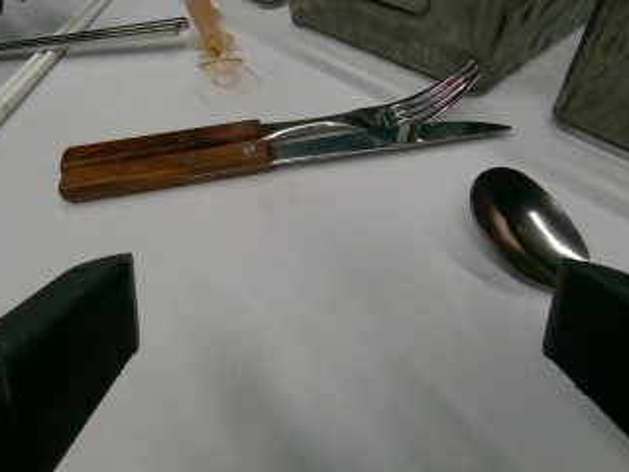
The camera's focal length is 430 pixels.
### Give the 3D distance separating the metal spoon at (x=525, y=223) and the spot at (x=146, y=93). No need to be exact.
21 cm

### Give the 3D distance separating the spot at (x=417, y=146) and the spot at (x=293, y=290). No need to be exact.
9 cm

### Give the 3D distance separating the spot at (x=118, y=179) and the spot at (x=372, y=415). No need to be exact.
15 cm

### Give the 3D distance separating the spot at (x=26, y=150) and the spot at (x=339, y=95). No need to be exact.
17 cm

### Along the viewing direction, how far away is the metal spoon at (x=525, y=223)? No need to be exact.
14 cm

